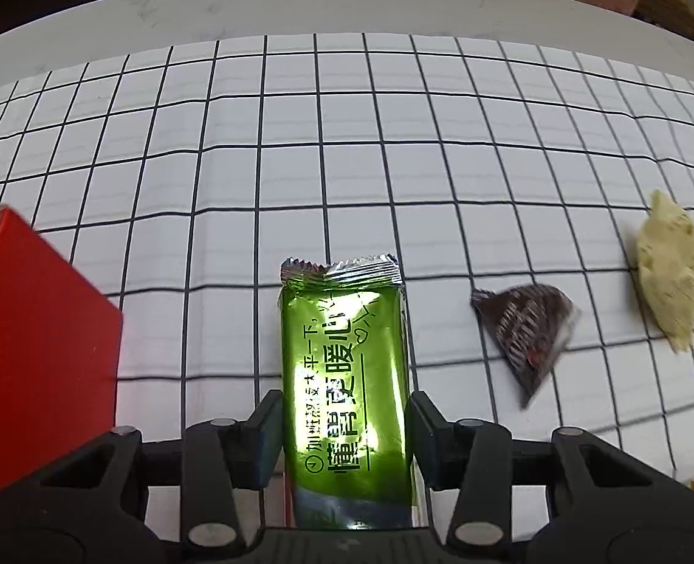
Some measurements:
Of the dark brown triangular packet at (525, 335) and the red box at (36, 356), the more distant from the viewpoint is the dark brown triangular packet.
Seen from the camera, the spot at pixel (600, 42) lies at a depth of 333 millimeters.
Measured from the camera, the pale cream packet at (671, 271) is 196 millimeters away.
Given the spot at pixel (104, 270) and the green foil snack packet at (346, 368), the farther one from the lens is the spot at pixel (104, 270).
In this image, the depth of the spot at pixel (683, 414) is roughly 198 millimeters.
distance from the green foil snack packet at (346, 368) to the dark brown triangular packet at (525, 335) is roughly 98 millimeters
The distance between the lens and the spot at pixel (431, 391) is 199 millimeters.
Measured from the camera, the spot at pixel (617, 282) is 230 millimeters away.
